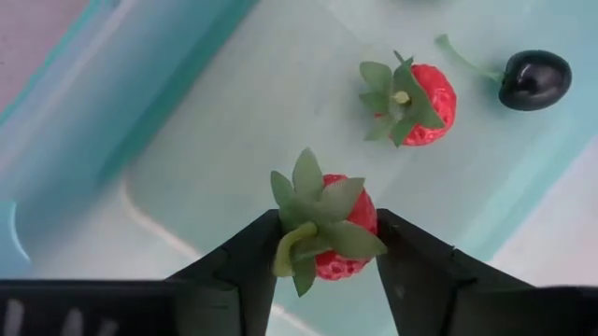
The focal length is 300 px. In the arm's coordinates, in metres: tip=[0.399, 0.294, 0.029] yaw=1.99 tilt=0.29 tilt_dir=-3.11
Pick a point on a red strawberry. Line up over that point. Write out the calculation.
Red strawberry: pixel (337, 267)
Spot straight below the gripper: (329, 223)
Offset right in the image ≈ -0.001 m
Offset up in the image ≈ -0.008 m
Image right, in the arm's axes = (cos(yaw), sin(yaw)) = (cos(1.99), sin(1.99)) = (-0.407, 0.913)
Image up, in the arm's axes = (-sin(yaw), cos(yaw)) = (-0.913, -0.407)
Move = offset right × image right + offset up × image up = -0.001 × (-0.407, 0.913) + (-0.008) × (-0.913, -0.407) = (0.008, 0.002) m
New position = tip + move = (0.399, 0.294) + (0.008, 0.002) = (0.407, 0.296) m
Distance to move = √(0.008² + 0.002²) = 0.008 m
Lined up before moving (within 0.02 m)? 0.008 < 0.02, so yes
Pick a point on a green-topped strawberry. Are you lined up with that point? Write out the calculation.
Green-topped strawberry: pixel (329, 245)
Spot straight below the gripper: (329, 223)
Offset right in the image ≈ -0.005 m
Offset up in the image ≈ -0.001 m
Image right, in the arm's axes = (cos(yaw), sin(yaw)) = (cos(1.99), sin(1.99)) = (-0.407, 0.913)
Image up, in the arm's axes = (-sin(yaw), cos(yaw)) = (-0.913, -0.407)
Move = offset right × image right + offset up × image up = -0.005 × (-0.407, 0.913) + (-0.001) × (-0.913, -0.407) = (0.003, -0.004) m
New position = tip + move = (0.399, 0.294) + (0.003, -0.004) = (0.402, 0.290) m
Distance to move = √(0.003² + (-0.004)²) = 0.005 m
Lined up (within 0.02 m)? 0.005 < 0.02, so yes
